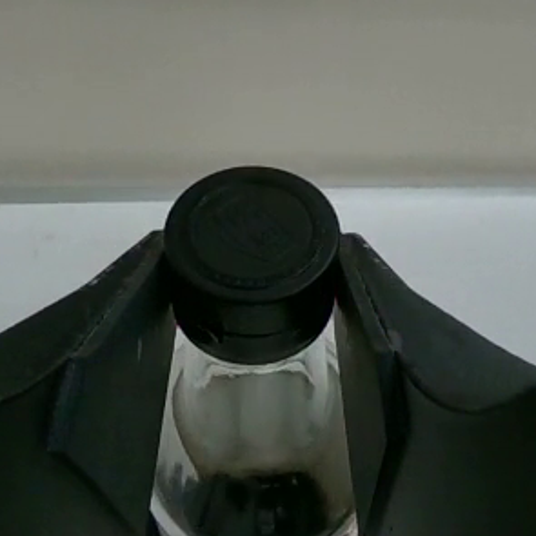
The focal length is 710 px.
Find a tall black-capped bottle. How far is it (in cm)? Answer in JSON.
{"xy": [251, 487], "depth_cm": 16.4}
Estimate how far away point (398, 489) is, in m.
0.074
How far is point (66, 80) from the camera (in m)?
0.669
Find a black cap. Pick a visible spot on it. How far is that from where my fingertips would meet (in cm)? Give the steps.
Where the fingertips would meet: pixel (254, 249), depth ≈ 14.9 cm
Black cap: pixel (251, 233), depth ≈ 12.4 cm
Forward = object depth − fingertip depth = 12.4 − 14.9 = -2.5 cm
Right of the fingertips ≈ 0.0 cm
Down from the fingertips ≈ -0.6 cm
Distance = √(forward² + right² + down²) = √((-2.5)² + 0.0² + (-0.6)²) = 2.6 cm
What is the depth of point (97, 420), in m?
0.087
